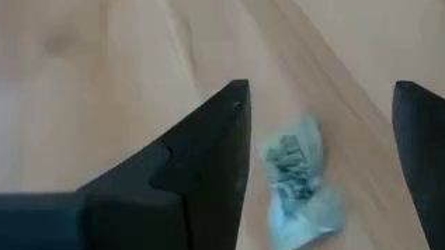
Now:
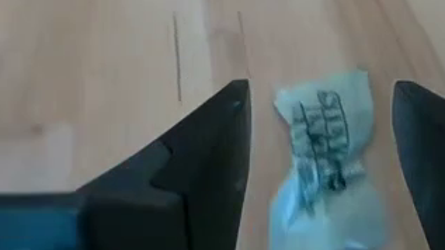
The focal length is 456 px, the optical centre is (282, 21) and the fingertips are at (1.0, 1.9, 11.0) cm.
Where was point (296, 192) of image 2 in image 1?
[280, 206]
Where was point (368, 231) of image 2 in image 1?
[331, 218]
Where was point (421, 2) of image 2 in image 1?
[346, 53]
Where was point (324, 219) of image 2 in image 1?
[302, 219]
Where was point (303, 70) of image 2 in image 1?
[270, 126]
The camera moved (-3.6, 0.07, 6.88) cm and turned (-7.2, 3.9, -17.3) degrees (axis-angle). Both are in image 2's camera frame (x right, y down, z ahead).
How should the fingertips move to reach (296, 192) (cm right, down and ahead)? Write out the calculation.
Match in image 1: (280, 206)
Lens distortion: small
Without the rotation = (280, 206) rotated by (7.2, -3.9, 17.3) degrees = (205, 131)
Shift in x = 205 - 296 = -91 px
Pixels from centre = 205 - 282 = -77 px
Depth = (focal length * move right - pixels from centre * move ahead) / shift = (456 * (-3.6) - (-77) * 6.88) / (-91) = (-1641.6 - (-529.76)) / (-91) = -1111.84 / (-91) = 12.2 cm
Right of the camera = (x - centre x) * depth / focal length = (296 - 282) * 12.2 / 456 = 0.4 cm
Down from the camera = (y - centre y) * depth / focal length = (192 - 21) * 12.2 / 456 = 4.6 cm
From the fingertips = (right, down, depth) - fingertips = (0.4, 4.6, 12.2) - (1.0, 1.9, 11.0) = (-0.6, 2.7, 1.2) cm
Would closing now pinch that exact spot? no
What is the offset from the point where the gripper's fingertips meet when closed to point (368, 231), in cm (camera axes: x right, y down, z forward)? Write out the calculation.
Match in image 1: (331, 218)
Lens distortion: small
Without the rotation = (331, 218) rotated by (7.2, -3.9, 17.3) degrees = (249, 155)
Shift in x = 249 - 368 = -119 px
Pixels from centre = 249 - 282 = -33 px
Depth = (focal length * move right - pixels from centre * move ahead) / shift = (456 * (-3.6) - (-33) * 6.88) / (-119) = (-1641.6 - (-227.04)) / (-119) = -1414.56 / (-119) = 11.9 cm
Right of the camera = (x - centre x) * depth / focal length = (368 - 282) * 11.9 / 456 = 2.2 cm
Down from the camera = (y - centre y) * depth / focal length = (231 - 21) * 11.9 / 456 = 5.5 cm
From the fingertips = (right, down, depth) - fingertips = (2.2, 5.5, 11.9) - (1.0, 1.9, 11.0) = (1.2, 3.6, 0.9) cm
Would closing now pinch that exact spot? no
